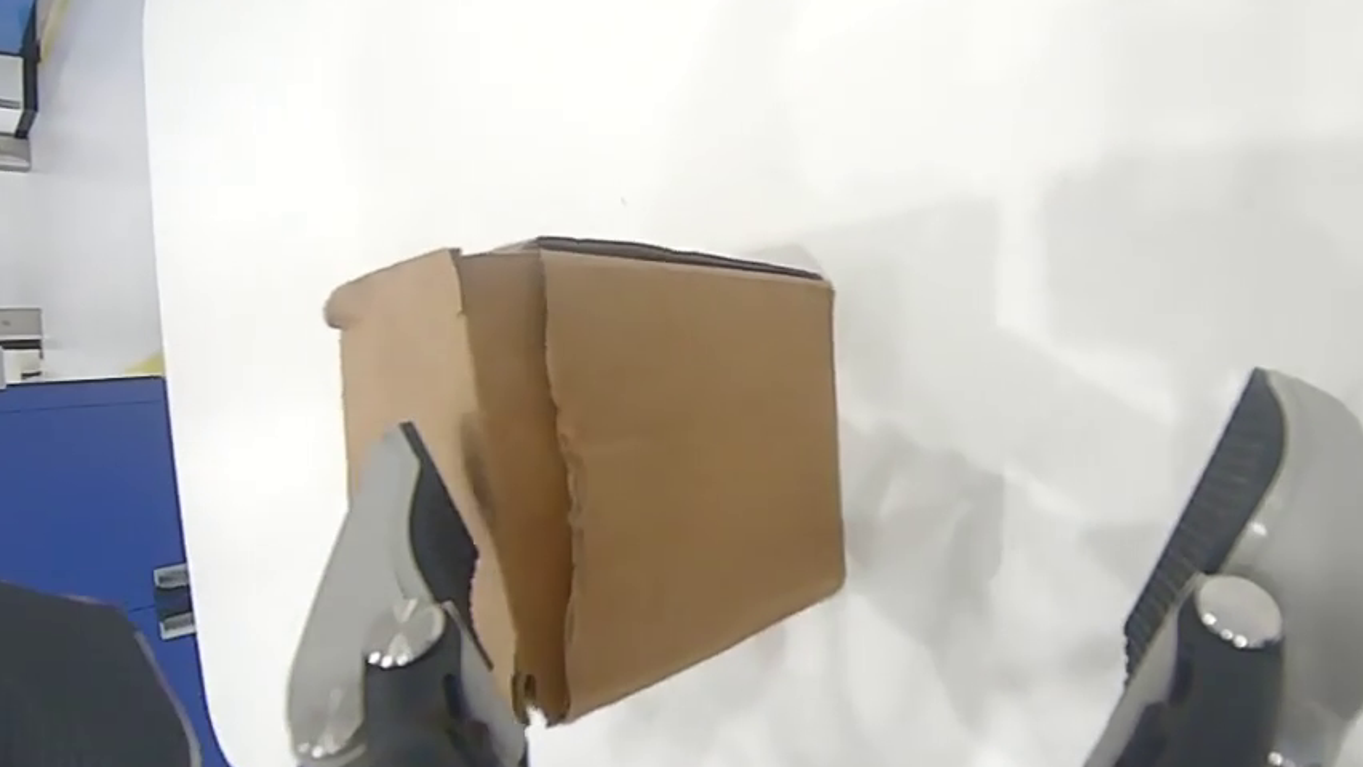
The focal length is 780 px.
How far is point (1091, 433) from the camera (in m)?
0.150
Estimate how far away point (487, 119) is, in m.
0.275
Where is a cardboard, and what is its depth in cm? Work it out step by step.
Pixel: (629, 418)
Opposite edges: (573, 240), (619, 697)
Size in pixels = √((619 - 573)² + (697 - 240)²) = 459 px
Real size ≈ 8.0 cm
Depth = focal length · real size / size in pixels = 780 · 8.0 / 459 = 13.6 cm
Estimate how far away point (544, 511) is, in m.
0.123
